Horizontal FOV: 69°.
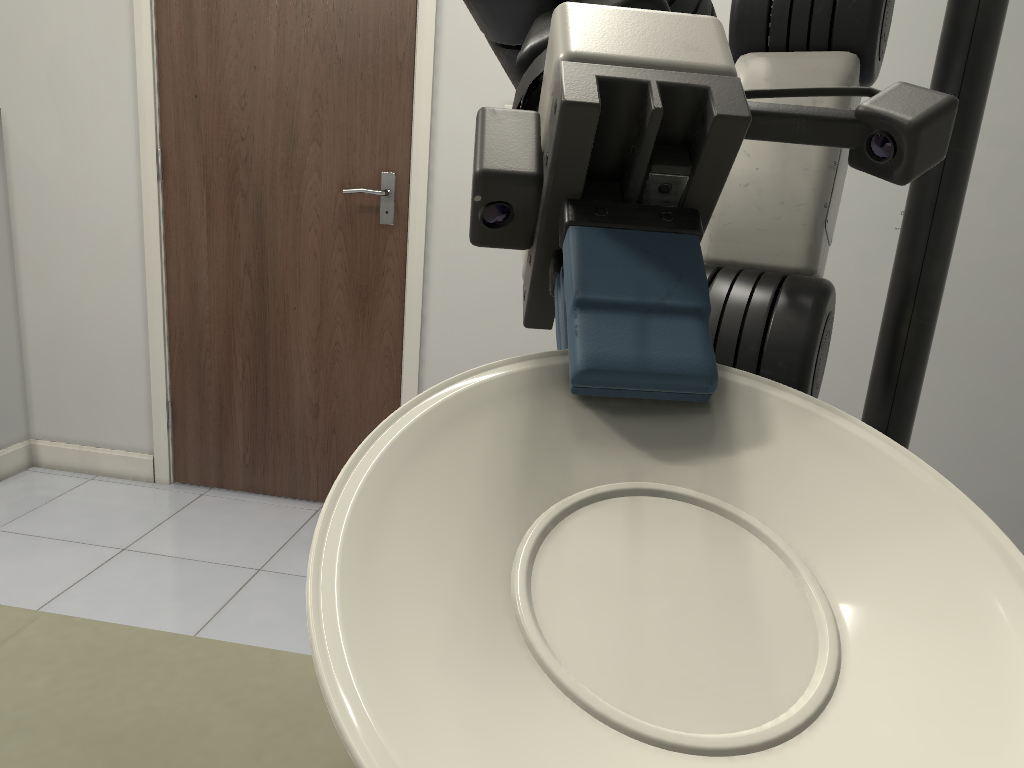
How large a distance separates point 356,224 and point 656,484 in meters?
2.158

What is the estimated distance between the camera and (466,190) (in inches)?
84.56

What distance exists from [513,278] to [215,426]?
1.116 meters

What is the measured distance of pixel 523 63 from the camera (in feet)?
0.866

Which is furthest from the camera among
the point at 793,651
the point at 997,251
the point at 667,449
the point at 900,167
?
the point at 997,251

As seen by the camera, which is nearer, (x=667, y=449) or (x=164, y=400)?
(x=667, y=449)

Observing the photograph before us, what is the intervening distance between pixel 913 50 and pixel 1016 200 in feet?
1.570

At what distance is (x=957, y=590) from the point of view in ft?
0.509

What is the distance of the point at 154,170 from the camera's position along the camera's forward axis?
2259 millimetres

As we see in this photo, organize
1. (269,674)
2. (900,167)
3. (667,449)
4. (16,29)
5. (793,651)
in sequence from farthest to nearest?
1. (16,29)
2. (269,674)
3. (900,167)
4. (667,449)
5. (793,651)

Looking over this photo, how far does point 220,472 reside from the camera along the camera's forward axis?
2491mm

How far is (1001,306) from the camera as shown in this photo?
201.4 centimetres

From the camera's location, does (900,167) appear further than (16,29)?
No

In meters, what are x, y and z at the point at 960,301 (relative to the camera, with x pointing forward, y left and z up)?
(2.026, -1.226, 0.226)

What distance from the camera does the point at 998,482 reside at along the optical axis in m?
2.126

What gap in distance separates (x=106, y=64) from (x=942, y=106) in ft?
8.345

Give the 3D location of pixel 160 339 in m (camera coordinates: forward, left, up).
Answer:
(2.391, 1.134, 0.144)

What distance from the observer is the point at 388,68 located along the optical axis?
2100 millimetres

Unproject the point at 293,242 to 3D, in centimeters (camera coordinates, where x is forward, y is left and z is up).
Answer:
(226.3, 66.7, 43.2)

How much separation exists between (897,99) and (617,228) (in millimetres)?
113

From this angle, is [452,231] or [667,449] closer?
[667,449]

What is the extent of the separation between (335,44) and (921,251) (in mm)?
1834

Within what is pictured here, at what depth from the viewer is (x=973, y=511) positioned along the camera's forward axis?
0.554ft
